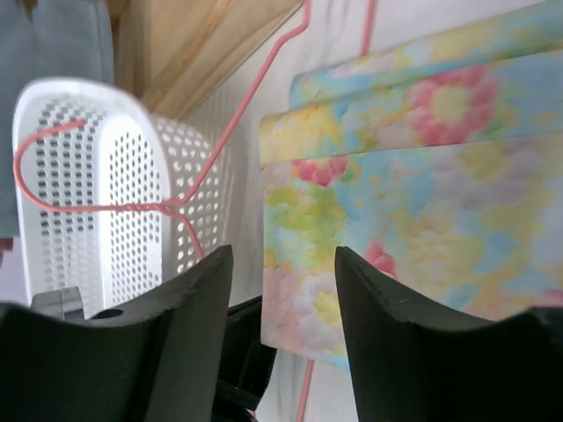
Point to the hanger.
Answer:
(230, 132)

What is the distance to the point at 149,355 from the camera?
0.07m

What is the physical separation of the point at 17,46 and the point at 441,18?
1.283ft

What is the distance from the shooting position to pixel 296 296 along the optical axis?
24.6cm

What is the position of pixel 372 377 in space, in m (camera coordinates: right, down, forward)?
(0.025, 0.045, 0.101)

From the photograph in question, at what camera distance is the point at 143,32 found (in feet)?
1.41

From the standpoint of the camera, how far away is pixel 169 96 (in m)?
0.33

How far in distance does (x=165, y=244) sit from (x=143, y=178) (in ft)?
0.44

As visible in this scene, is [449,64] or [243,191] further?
[243,191]

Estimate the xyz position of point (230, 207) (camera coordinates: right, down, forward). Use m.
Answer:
(-0.053, -0.012, 0.328)

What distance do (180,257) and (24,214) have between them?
0.22m

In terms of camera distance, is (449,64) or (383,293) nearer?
(383,293)

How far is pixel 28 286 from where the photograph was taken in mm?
390

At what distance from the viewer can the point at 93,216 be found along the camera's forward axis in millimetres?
424

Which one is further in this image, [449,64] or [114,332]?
[449,64]

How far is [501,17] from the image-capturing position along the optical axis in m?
0.18

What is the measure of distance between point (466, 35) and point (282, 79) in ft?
0.46

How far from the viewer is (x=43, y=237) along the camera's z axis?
39.2 centimetres
